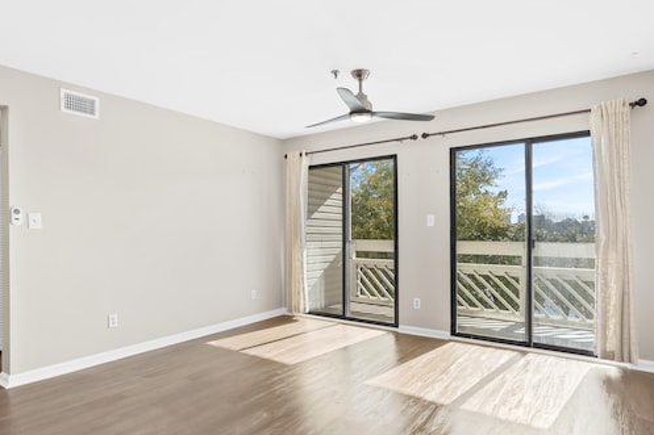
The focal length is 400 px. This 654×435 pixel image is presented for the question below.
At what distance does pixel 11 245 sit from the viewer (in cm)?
337

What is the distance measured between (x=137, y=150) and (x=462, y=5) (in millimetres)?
3432

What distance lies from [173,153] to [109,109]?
774 millimetres

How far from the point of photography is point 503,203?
433 centimetres

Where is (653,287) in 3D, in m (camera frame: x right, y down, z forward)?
(2.87, 0.62, 3.42)

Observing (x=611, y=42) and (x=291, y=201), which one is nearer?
(x=611, y=42)

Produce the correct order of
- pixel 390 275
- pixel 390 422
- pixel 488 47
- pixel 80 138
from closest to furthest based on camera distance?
pixel 390 422, pixel 488 47, pixel 80 138, pixel 390 275

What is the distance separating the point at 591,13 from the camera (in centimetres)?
262

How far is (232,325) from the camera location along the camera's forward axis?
17.1ft

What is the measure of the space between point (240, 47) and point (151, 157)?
6.42 ft

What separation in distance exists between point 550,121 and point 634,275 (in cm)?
165

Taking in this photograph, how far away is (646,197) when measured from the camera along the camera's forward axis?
11.4ft

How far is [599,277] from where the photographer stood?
11.6 ft

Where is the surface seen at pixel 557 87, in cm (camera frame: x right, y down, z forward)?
(228, -129, 396)

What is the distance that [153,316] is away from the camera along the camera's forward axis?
4377 millimetres

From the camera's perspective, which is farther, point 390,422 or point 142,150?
point 142,150

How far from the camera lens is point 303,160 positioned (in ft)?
18.8

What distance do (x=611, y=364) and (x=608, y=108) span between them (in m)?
2.32

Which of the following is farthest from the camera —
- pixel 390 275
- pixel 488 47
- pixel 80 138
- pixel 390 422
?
pixel 390 275

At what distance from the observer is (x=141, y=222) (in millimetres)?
4331

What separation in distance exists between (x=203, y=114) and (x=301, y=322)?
2.94 meters

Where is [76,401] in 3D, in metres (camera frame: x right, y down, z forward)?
(-1.88, 1.39, 2.99)

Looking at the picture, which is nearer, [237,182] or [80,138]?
[80,138]
